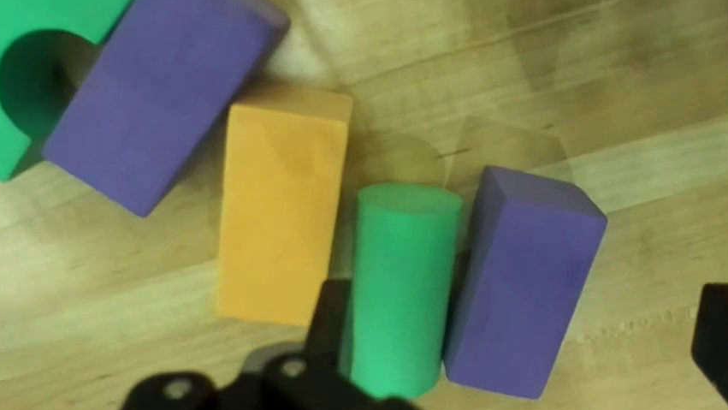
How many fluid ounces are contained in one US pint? 16 US fluid ounces
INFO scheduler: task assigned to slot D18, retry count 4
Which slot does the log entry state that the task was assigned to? Slot D18
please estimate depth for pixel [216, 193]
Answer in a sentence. Pixel [216, 193] appears at a camera distance of 24.5 centimetres.
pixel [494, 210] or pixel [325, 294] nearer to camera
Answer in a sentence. Measured from the camera, the closer of pixel [494, 210] and pixel [325, 294] is pixel [325, 294].
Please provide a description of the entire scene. Several coloured blocks lie on a pale wood-grained surface, including two purple rectangular blocks, an orange rectangular block and a green cylinder. A green piece with a rounded cut-out is partly visible in the upper left corner. Dark parts of what appears to be a gripper are visible at the bottom and right edges.
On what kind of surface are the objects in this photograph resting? The objects are resting on a light-coloured wooden surface.
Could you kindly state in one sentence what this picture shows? The picture shows purple, orange and green blocks of various shapes on a wooden surface, with dark gripper parts at the edges.
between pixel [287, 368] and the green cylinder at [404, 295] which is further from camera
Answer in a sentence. Of the pair pixel [287, 368] and the green cylinder at [404, 295], the one farther out is the green cylinder at [404, 295].
